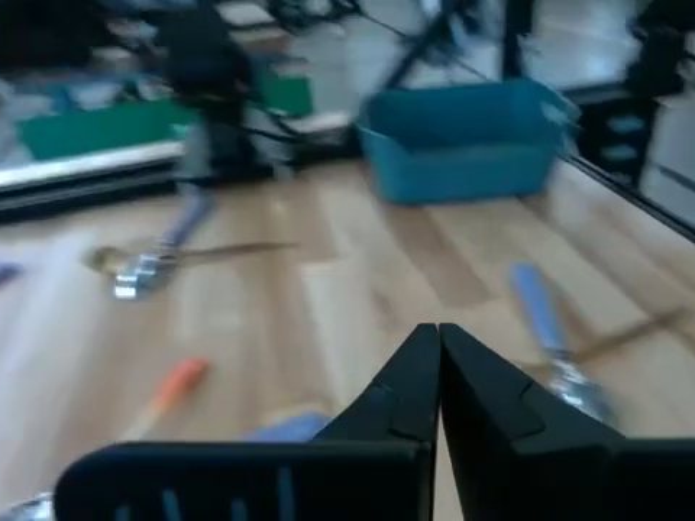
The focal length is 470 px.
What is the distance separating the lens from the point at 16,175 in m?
0.606

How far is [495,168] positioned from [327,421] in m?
0.287

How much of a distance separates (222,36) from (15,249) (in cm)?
29.0

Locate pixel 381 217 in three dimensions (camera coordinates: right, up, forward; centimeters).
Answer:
(3.4, 4.1, 45.4)

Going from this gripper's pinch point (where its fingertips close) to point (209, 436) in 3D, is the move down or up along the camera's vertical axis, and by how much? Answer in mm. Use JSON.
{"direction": "down", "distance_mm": 81}

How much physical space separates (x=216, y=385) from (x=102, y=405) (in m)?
0.071

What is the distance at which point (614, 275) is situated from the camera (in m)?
0.341

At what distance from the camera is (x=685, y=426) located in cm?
23.5

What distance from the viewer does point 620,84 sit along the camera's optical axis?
2.047 ft

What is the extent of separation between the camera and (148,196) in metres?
0.553

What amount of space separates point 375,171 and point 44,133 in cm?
129.6

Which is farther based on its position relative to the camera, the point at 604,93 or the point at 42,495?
the point at 604,93

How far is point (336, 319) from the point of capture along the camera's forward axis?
1.131 feet

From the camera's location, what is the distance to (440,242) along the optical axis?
40.8 centimetres

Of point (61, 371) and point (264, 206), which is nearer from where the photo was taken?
point (61, 371)

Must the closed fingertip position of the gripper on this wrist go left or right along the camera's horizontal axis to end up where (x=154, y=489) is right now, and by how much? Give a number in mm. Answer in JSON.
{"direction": "left", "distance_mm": 36}

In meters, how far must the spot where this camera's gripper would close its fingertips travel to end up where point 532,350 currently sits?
0.214

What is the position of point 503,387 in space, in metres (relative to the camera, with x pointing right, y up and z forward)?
(0.024, -0.020, 0.070)

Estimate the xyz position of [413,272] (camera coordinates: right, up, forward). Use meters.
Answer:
(0.054, -0.010, 0.378)

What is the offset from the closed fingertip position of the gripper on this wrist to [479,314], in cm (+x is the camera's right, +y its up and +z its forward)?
(7.3, -1.9, 22.0)

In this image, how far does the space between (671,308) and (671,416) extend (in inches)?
3.74

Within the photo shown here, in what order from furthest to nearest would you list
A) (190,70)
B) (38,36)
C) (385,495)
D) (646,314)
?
1. (190,70)
2. (646,314)
3. (38,36)
4. (385,495)

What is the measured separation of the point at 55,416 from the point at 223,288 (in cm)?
13.9

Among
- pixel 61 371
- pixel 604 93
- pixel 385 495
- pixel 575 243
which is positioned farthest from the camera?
pixel 604 93

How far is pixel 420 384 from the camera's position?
0.235ft

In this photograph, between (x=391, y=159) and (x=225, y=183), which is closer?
(x=391, y=159)

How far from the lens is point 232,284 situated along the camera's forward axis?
398mm
